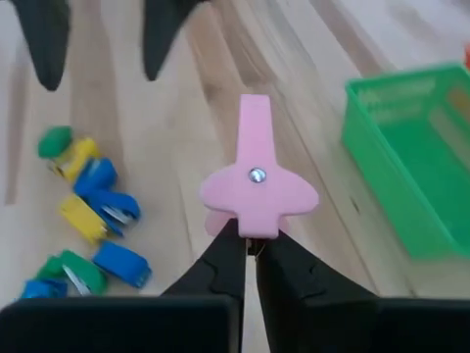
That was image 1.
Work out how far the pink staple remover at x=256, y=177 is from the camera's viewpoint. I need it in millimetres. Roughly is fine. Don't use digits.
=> ninety-one millimetres
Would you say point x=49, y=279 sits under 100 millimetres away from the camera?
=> nope
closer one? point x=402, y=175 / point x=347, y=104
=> point x=402, y=175
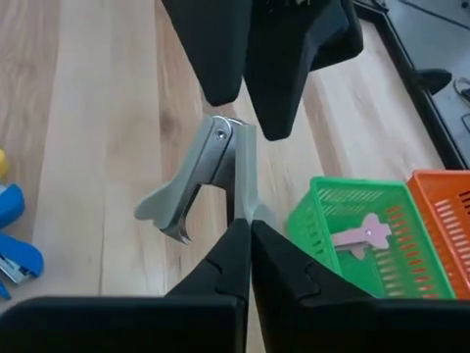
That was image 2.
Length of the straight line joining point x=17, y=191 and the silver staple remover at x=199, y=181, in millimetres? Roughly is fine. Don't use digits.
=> one hundred thirty-nine millimetres
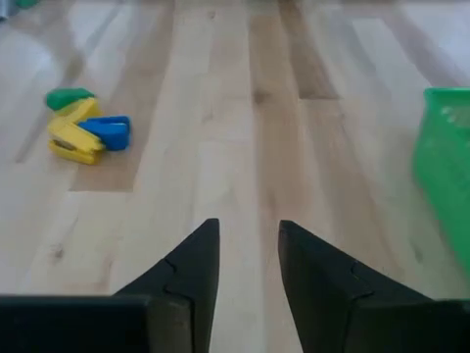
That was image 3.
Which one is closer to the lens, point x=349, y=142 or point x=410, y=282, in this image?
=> point x=410, y=282
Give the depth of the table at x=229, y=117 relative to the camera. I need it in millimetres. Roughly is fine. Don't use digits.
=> two hundred seventy-nine millimetres
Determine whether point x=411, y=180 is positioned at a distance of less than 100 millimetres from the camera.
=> nope
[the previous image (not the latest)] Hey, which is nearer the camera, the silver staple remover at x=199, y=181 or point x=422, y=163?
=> the silver staple remover at x=199, y=181
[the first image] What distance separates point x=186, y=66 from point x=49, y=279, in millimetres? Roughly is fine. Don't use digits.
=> two hundred forty-nine millimetres
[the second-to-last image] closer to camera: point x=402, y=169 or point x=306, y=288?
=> point x=306, y=288
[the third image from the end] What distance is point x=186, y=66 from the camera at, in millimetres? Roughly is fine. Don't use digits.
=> three hundred fifty-one millimetres
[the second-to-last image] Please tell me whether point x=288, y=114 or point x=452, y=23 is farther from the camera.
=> point x=452, y=23
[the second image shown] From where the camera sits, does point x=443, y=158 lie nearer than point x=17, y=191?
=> nope
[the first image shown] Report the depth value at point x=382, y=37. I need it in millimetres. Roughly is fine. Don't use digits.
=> three hundred ninety-nine millimetres
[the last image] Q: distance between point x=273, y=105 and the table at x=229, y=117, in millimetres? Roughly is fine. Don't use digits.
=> forty-four millimetres
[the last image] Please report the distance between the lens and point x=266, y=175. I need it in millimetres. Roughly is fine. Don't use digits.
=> two hundred thirty-four millimetres
